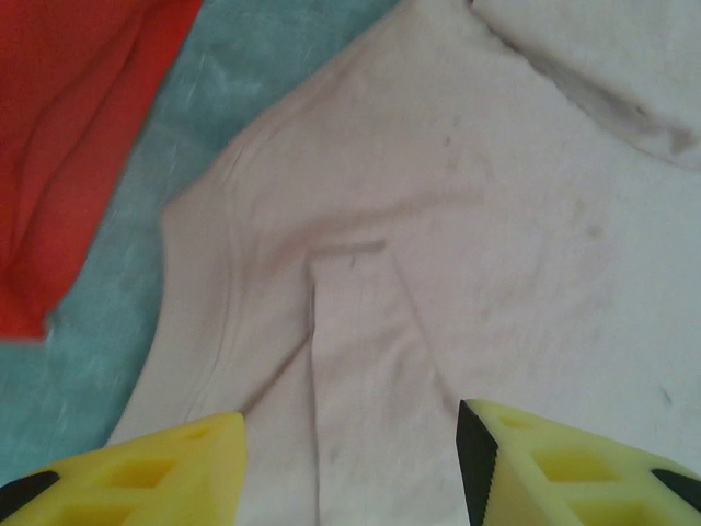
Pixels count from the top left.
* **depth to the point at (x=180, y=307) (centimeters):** 16.2
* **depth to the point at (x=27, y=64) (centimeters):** 11.9
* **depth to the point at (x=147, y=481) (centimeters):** 6.8
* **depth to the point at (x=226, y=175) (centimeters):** 16.4
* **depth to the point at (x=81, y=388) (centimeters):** 15.3
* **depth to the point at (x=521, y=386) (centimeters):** 21.2
